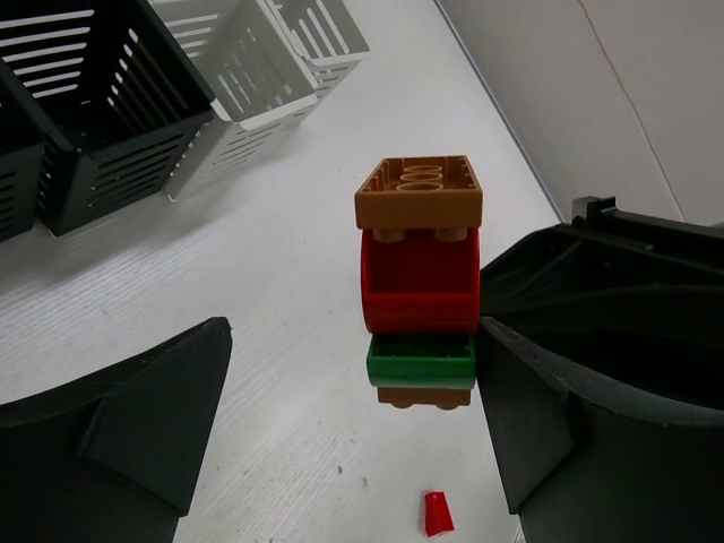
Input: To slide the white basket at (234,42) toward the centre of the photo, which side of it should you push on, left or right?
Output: left
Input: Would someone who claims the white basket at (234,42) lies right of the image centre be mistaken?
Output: yes
